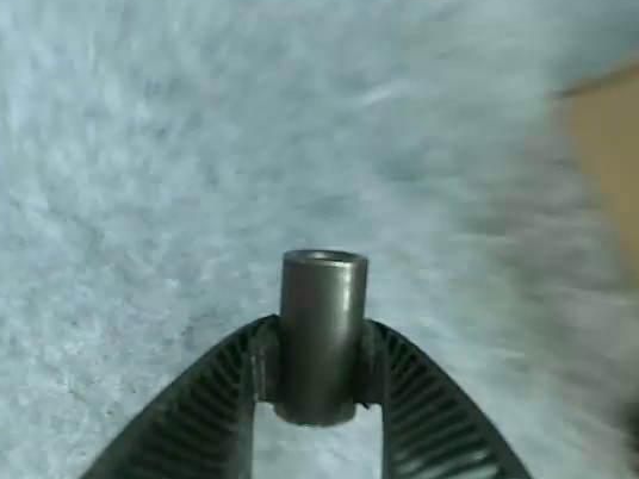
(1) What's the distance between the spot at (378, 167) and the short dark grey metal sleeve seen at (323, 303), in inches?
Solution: 2.0 inches
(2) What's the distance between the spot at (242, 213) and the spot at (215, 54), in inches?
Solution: 1.7 inches
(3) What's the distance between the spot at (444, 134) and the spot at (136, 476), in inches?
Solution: 4.2 inches
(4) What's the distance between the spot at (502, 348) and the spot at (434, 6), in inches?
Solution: 3.8 inches
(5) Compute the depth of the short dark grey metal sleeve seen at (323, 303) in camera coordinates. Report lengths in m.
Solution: 0.111 metres
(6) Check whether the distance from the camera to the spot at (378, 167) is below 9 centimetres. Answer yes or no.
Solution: no
